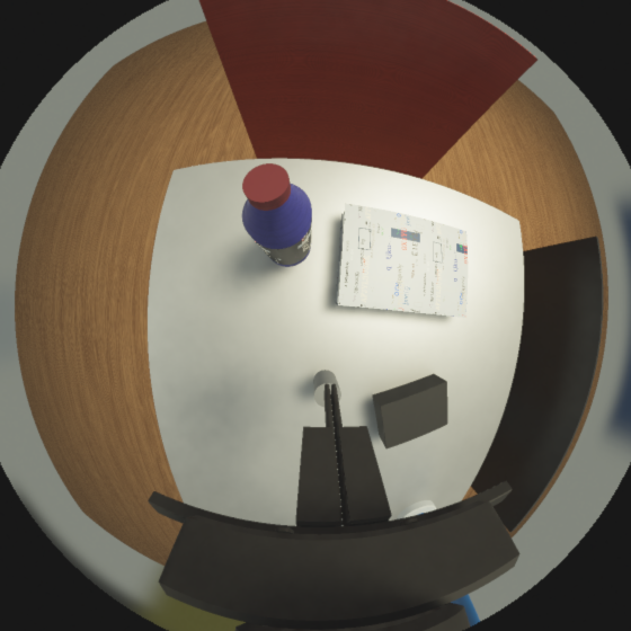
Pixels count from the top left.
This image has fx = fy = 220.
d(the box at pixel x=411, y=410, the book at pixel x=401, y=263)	190 millimeters
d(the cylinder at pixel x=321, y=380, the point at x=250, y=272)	162 millimeters
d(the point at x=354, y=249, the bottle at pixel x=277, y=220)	122 millimeters
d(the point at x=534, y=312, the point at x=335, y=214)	623 millimeters
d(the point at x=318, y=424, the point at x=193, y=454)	237 millimeters
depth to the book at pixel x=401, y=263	242 millimeters
